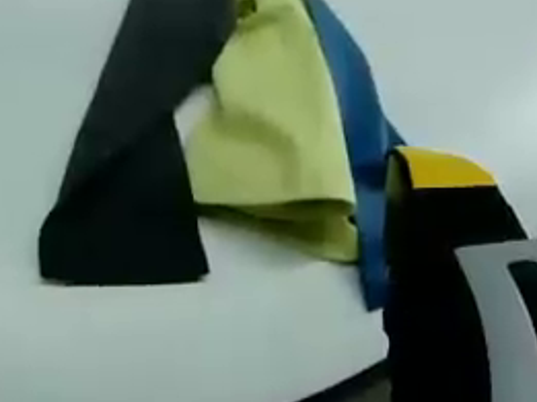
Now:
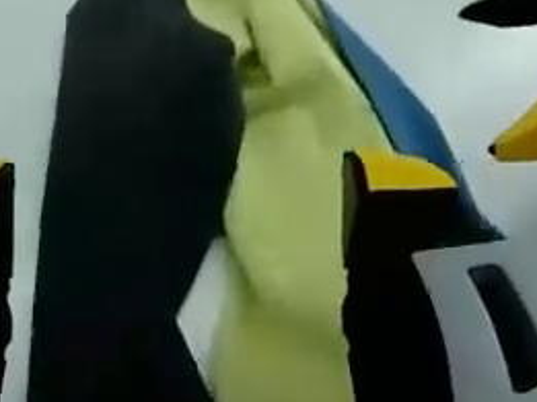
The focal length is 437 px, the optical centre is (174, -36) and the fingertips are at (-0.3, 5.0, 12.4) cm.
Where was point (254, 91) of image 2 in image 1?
[246, 19]
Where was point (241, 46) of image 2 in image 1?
out of view
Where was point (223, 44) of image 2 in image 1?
out of view
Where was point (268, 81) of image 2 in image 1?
[255, 13]
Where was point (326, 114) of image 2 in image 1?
[288, 34]
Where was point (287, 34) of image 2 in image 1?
out of view
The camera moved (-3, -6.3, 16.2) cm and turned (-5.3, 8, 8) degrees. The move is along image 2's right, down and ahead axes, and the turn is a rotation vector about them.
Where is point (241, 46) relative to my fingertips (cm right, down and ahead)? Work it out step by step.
Match in image 1: out of view, so can't triangulate
Depth ≈ 25.1 cm
Right of the camera = (x - centre x) × depth / focal length = (241 - 174) × 25.1 / 437 = 3.8 cm
Down from the camera = (y - centre y) × depth / focal length = (46 - (-36)) × 25.1 / 437 = 4.7 cm
Offset = (right, down, depth) - fingertips = (3.8, 4.7, 25.1) - (-0.3, 5.0, 12.4) = (4.1, -0.3, 12.7) cm
Would closing now pinch that exact spot? no
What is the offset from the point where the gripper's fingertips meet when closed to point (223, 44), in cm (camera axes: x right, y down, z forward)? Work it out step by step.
Match in image 1: out of view, so can't triangulate
Depth ≈ 24.6 cm
Right of the camera = (x - centre x) × depth / focal length = (223 - 174) × 24.6 / 437 = 2.8 cm
Down from the camera = (y - centre y) × depth / focal length = (44 - (-36)) × 24.6 / 437 = 4.5 cm
Offset = (right, down, depth) - fingertips = (2.8, 4.5, 24.6) - (-0.3, 5.0, 12.4) = (3.1, -0.5, 12.2) cm
Would closing now pinch that exact spot? no
